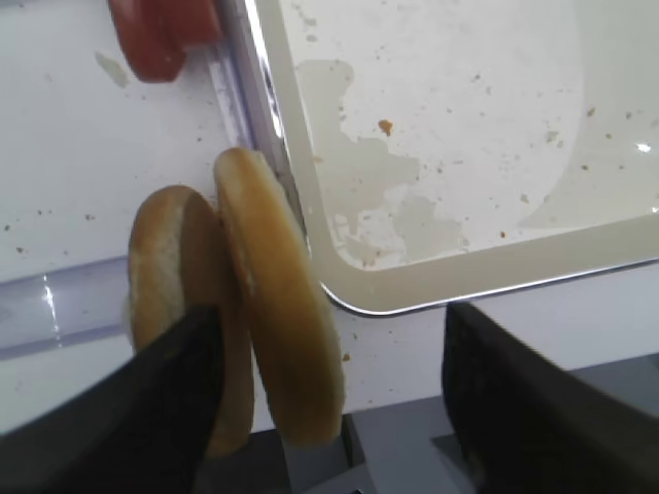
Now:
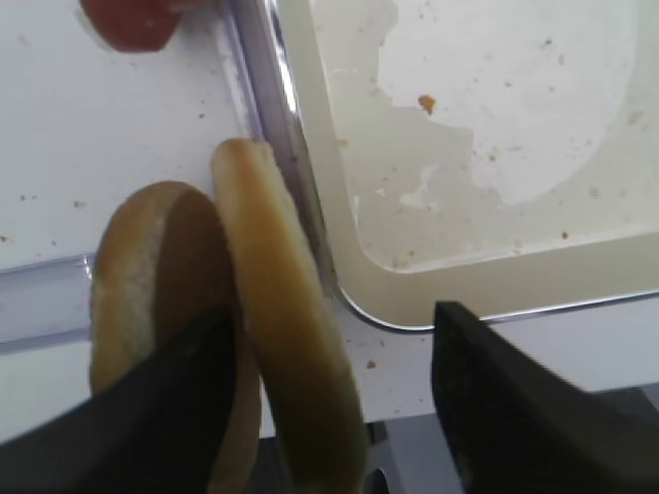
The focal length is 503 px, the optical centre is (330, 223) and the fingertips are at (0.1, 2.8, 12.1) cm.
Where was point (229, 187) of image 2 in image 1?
[232, 178]
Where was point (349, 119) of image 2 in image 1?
[323, 141]
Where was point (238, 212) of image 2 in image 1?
[241, 194]
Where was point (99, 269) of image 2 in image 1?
[131, 245]
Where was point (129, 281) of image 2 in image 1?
[159, 251]
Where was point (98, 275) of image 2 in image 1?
[131, 249]
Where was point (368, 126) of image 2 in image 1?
[338, 146]
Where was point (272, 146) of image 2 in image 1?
[264, 154]
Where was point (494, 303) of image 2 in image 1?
[450, 290]
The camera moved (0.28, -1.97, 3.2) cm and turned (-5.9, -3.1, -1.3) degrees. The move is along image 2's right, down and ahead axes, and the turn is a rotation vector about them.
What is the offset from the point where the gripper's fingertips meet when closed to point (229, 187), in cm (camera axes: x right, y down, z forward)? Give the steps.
Match in image 1: (232, 178)
Lens distortion: small
Corrected for the turn = (232, 178) rotated by (5.9, 3.1, 1.3) degrees = (260, 124)
Parallax in y = 124 - 187 = -63 px
Pixels from centre = 124 - 223 = -99 px
Depth = (focal length · move down - pixels from centre · move ahead) / parallax = (503 · (-1.97) - (-99) · 3.2) / (-63) = (-990.91 - (-316.8)) / (-63) = -674.11 / (-63) = 10.7 cm
Right of the camera = (x - centre x) · depth / focal length = (229 - 330) · 10.7 / 503 = -2.1 cm
Down from the camera = (y - centre y) · depth / focal length = (187 - 223) · 10.7 / 503 = -0.8 cm
From the fingertips = (right, down, depth) - fingertips = (-2.1, -0.8, 10.7) - (0.1, 2.8, 12.1) = (-2.2, -3.6, -1.4) cm
Between the fingers? no
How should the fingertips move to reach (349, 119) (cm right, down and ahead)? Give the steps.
Match in image 1: (323, 141)
Lens distortion: small
Corrected for the turn = (323, 141) rotated by (5.9, 3.1, 1.3) degrees = (353, 87)
Parallax in y = 87 - 119 = -32 px
Pixels from centre = 87 - 223 = -136 px
Depth = (focal length · move down - pixels from centre · move ahead) / parallax = (503 · (-1.97) - (-136) · 3.2) / (-32) = (-990.91 - (-435.2)) / (-32) = -555.71 / (-32) = 17.4 cm
Right of the camera = (x - centre x) · depth / focal length = (349 - 330) · 17.4 / 503 = 0.7 cm
Down from the camera = (y - centre y) · depth / focal length = (119 - 223) · 17.4 / 503 = -3.6 cm
From the fingertips = (right, down, depth) - fingertips = (0.7, -3.6, 17.4) - (0.1, 2.8, 12.1) = (0.6, -6.4, 5.3) cm
Between the fingers? no
